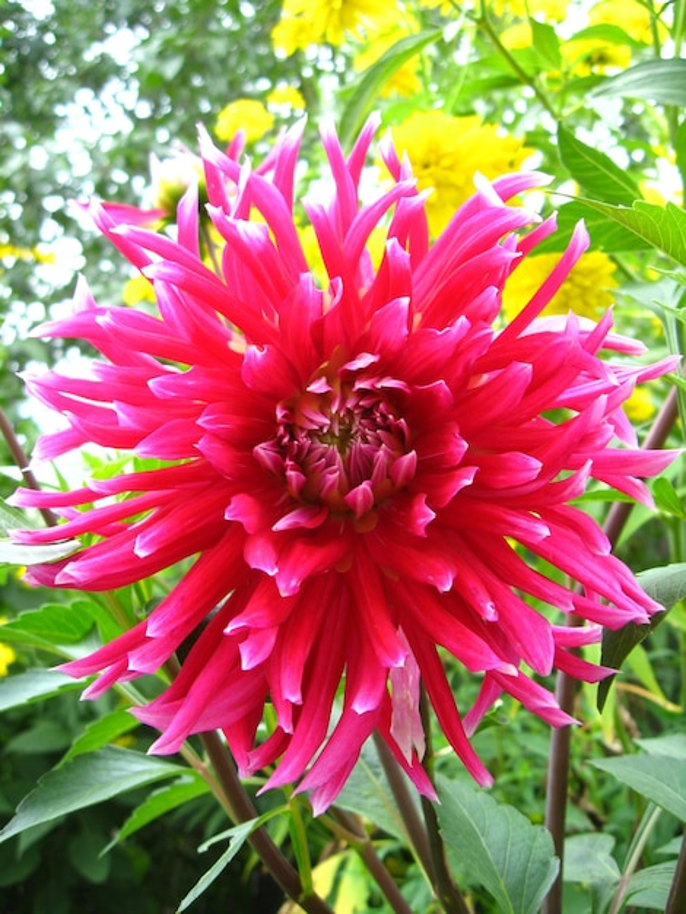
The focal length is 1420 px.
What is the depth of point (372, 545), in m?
0.369
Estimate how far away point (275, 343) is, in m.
0.372
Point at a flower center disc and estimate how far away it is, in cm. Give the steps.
Location: (342, 446)
Endpoints: (259, 446), (413, 451)
Size in the image = sqrt((413 - 259)^2 + (451 - 446)^2) = 154 px
True size: about 4.1 cm
Distance = focal length * true size / size in the image = 1420 * 4.1 / 154 = 37.8 cm
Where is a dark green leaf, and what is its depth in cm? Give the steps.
Location: (162, 803)
Endpoints: (105, 849), (200, 777)
Size in the image = sqrt((200 - 105)^2 + (849 - 777)^2) = 119 px
True size: about 3.9 cm
Distance = focal length * true size / size in the image = 1420 * 3.9 / 119 = 46.5 cm
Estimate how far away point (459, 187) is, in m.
0.605
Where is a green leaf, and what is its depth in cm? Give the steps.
Location: (378, 79)
Endpoints: (339, 133), (432, 29)
Size in the image = sqrt((432 - 339)^2 + (133 - 29)^2) = 140 px
True size: about 5.3 cm
Distance = focal length * true size / size in the image = 1420 * 5.3 / 140 = 53.8 cm
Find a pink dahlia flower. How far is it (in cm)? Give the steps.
Location: (342, 467)
Endpoints: (289, 135), (429, 795)
Size in the image = sqrt((429 - 289)^2 + (795 - 135)^2) = 675 px
True size: about 17.3 cm
Distance = focal length * true size / size in the image = 1420 * 17.3 / 675 = 36.4 cm
